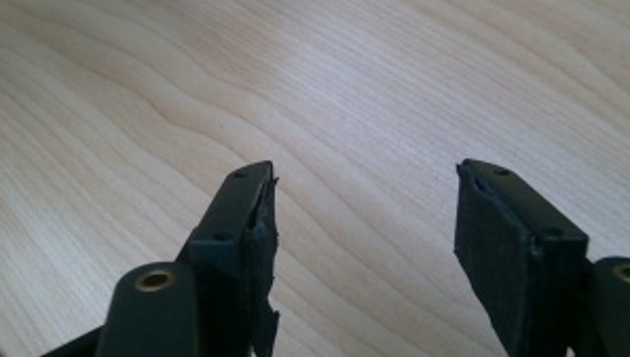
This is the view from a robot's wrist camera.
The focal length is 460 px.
Estimate the camera's range to pixel x=578, y=13. Roughly is fine.

It's roughly 19 cm from the lens.

From the camera, how far is pixel x=119, y=70? Roughly is fine.

It's roughly 21 cm from the lens.

Is pixel x=576, y=288 further away from the camera than pixel x=7, y=199?

No

